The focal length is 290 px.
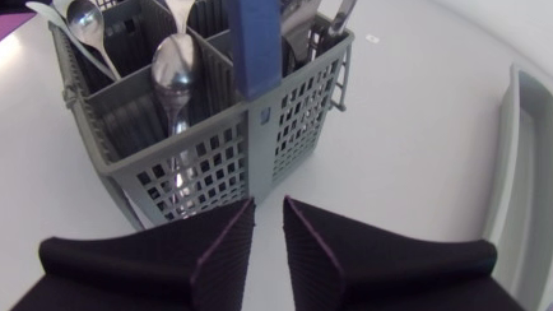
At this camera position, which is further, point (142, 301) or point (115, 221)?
point (115, 221)

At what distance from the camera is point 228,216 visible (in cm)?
7.6

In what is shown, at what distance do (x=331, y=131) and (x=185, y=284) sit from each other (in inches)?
9.40

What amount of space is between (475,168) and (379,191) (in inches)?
4.84

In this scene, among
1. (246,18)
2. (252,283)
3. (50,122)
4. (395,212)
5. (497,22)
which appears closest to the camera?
(246,18)

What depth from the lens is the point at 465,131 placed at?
27.8cm

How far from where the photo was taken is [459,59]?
36.3cm

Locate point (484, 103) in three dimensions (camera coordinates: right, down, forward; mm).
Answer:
(278, -61, 309)

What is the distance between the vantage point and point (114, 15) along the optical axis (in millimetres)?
198

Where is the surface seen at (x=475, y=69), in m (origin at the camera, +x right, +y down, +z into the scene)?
(0.306, -0.123, 0.352)

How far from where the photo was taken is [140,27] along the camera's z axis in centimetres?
22.1

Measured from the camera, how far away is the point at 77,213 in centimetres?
19.9

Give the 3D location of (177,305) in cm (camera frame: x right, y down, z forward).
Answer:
(-1.5, 2.4, 3.9)

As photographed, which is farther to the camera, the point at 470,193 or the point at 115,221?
the point at 470,193

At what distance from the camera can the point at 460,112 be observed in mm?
295

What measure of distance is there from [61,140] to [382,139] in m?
0.321

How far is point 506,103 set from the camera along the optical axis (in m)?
0.282

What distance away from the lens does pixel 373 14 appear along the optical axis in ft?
1.335

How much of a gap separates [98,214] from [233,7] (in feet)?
0.641

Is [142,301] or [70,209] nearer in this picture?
[142,301]

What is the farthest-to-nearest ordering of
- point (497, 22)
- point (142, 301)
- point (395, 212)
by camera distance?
1. point (497, 22)
2. point (395, 212)
3. point (142, 301)

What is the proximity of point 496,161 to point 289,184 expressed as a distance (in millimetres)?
237

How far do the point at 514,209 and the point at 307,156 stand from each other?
227 millimetres
